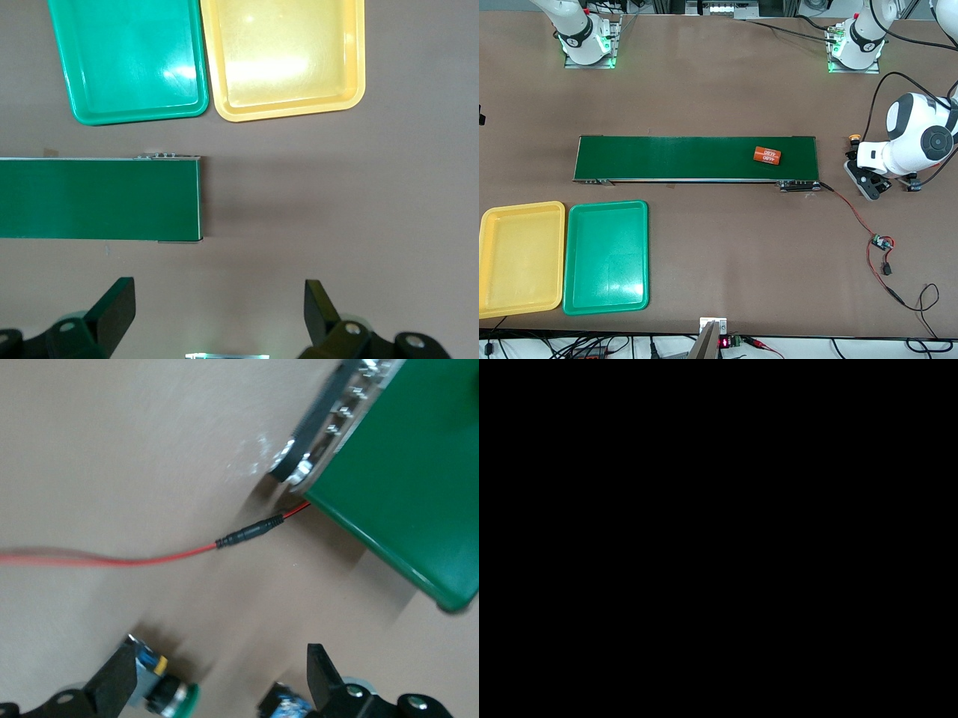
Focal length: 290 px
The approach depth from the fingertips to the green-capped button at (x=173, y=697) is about 0.057 m.
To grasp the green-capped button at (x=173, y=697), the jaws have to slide left.
